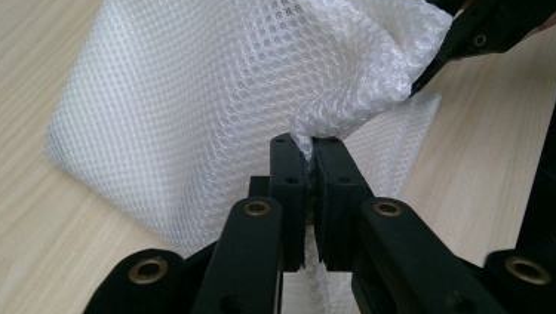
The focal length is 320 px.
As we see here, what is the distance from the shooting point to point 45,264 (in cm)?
17.8

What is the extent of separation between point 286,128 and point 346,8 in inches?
1.87

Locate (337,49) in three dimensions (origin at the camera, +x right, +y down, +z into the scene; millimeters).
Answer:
(20, -37, 110)

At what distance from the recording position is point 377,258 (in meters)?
0.065

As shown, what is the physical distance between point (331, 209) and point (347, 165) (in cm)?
1.5

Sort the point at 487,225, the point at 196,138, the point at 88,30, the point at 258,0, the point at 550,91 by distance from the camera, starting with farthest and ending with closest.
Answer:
the point at 88,30
the point at 550,91
the point at 487,225
the point at 196,138
the point at 258,0

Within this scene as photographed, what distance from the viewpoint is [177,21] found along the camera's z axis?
0.151m

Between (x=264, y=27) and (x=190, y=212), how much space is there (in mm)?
95

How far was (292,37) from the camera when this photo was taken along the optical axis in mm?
116

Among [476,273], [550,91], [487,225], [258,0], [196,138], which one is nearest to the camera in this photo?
[476,273]

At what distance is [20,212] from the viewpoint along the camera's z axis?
0.190 meters

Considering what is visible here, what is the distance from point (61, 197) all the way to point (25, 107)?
0.246ft

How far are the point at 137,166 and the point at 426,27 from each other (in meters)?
0.151

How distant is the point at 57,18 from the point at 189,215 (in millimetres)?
206

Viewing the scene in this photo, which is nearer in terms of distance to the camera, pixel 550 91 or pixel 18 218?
pixel 18 218

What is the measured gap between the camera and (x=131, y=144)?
17.5 cm

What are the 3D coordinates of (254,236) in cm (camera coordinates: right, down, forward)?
(-0.5, 1.6, 6.5)

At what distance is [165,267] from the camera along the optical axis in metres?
0.061

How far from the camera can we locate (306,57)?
0.117 metres

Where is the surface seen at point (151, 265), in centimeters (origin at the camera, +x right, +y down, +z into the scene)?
(-2.4, 2.1, 6.2)

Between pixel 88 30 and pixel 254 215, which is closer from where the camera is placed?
pixel 254 215

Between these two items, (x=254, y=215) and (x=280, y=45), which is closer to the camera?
(x=254, y=215)

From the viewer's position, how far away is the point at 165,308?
5.2cm
